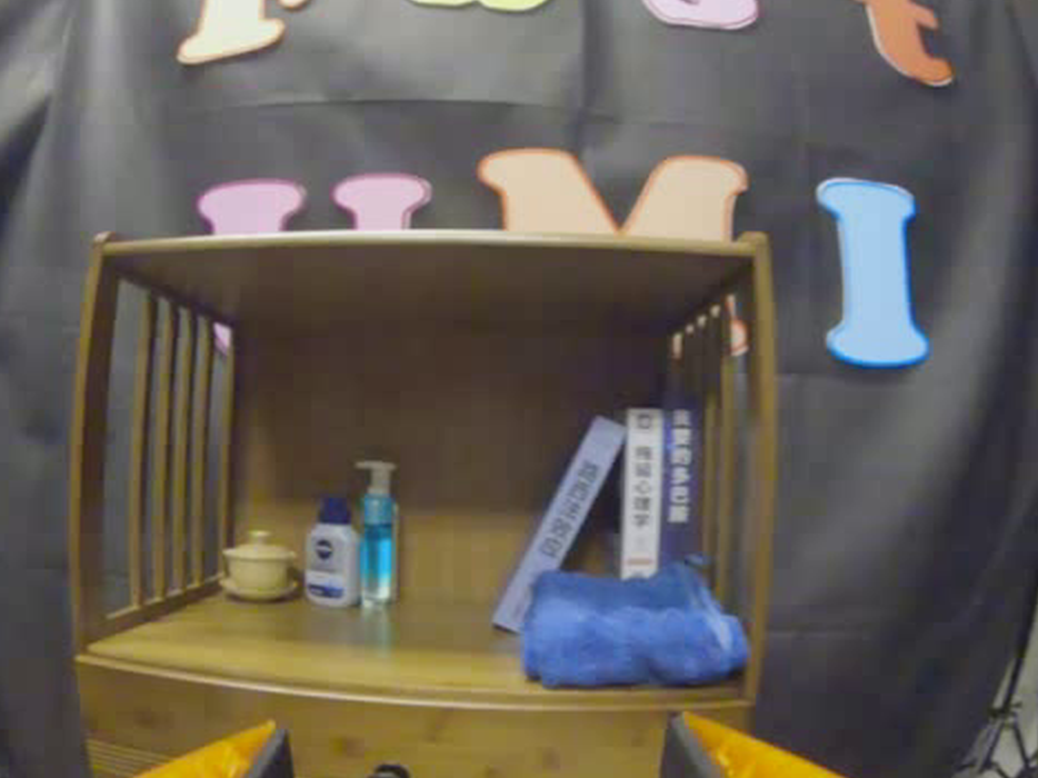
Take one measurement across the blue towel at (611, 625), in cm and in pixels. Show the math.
True span ≈ 16.4 cm
Edge pixels: (525, 625), (741, 625)
Span in the image = 741 - 525 = 216 px
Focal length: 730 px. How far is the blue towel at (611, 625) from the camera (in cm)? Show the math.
Distance from the camera = focal length × true span / span in the image = 730 × 16.4 / 216 = 55.4 cm
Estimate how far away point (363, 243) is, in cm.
54.9
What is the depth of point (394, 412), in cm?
88.4
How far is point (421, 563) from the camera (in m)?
0.878
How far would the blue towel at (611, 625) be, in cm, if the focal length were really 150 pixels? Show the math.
Distance from the camera = focal length × true span / span in the image = 150 × 16.4 / 216 = 11.4 cm
